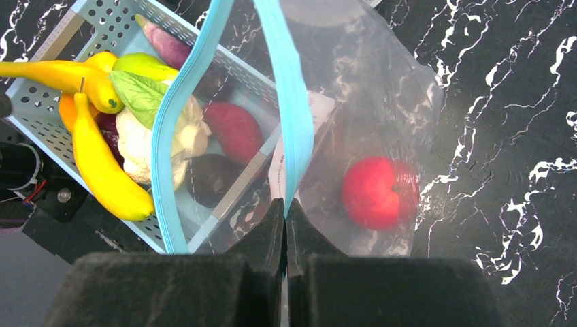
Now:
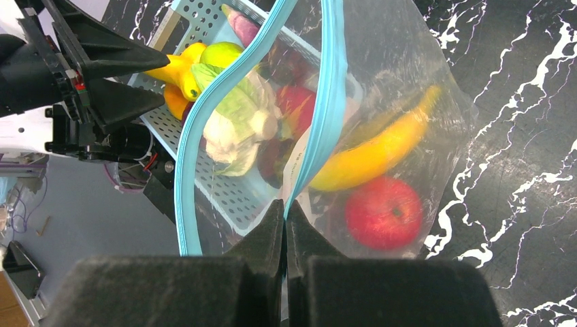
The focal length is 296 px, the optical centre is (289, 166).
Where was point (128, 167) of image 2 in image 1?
[1, 201]
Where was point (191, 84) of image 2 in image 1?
[108, 93]
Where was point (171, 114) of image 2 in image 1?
[69, 132]
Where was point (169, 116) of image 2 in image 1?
[66, 134]
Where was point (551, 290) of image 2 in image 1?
hidden
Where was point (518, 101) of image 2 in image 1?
[416, 118]
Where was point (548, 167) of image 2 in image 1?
[441, 170]
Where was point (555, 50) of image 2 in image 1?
[435, 79]
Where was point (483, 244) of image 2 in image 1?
[402, 240]
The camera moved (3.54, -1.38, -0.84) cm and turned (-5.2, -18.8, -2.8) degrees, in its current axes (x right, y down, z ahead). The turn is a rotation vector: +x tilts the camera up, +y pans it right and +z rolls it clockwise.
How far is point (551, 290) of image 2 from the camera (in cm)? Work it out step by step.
In image 1: hidden, so can't triangulate
Estimated depth ≈ 27.8 cm
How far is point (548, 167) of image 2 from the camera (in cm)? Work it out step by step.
In image 1: (441, 170)
Lens distortion: small
Without the rotation = (441, 170) rotated by (5.2, 18.8, 2.8) degrees = (596, 153)
Disparity in x = 596 - 548 = 48 px
Pixels from centre = 596 - 289 = 307 px
Depth = (focal length · move right - pixels from centre · move ahead) / disparity = (296 · 3.54 - 307 · (-0.84)) / 48 = (1047.84 - (-257.88)) / 48 = 1305.72 / 48 = 27.2 cm
